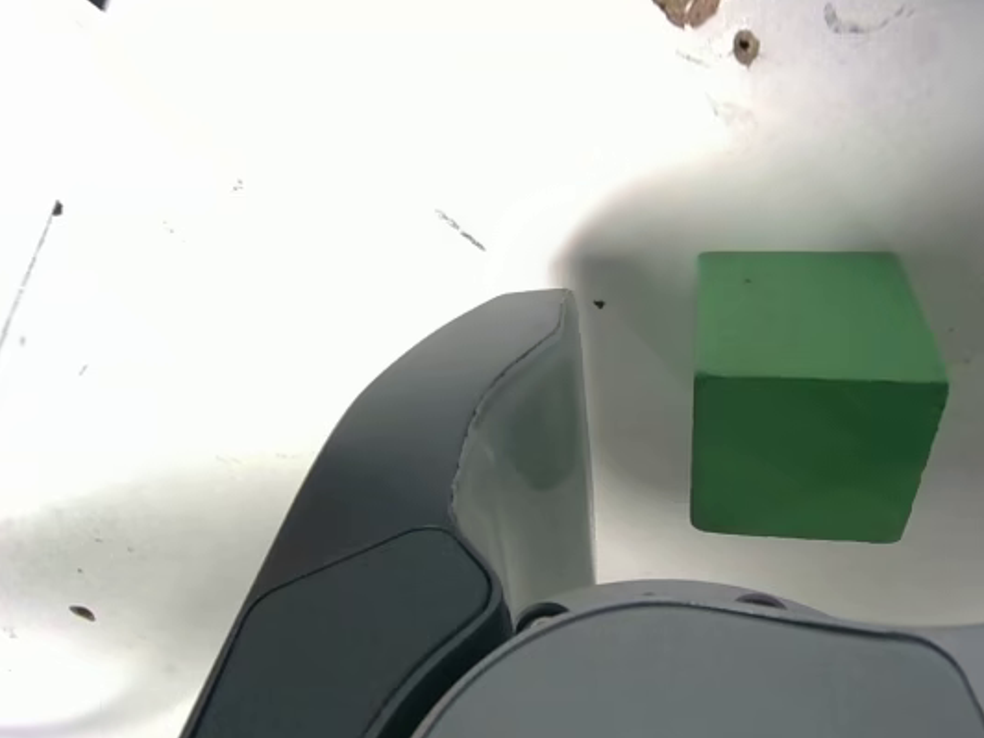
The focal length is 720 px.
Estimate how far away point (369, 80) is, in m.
0.14
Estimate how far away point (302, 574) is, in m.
0.07
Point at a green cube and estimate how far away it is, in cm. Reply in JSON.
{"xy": [818, 396], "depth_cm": 11.5}
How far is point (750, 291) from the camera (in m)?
0.13
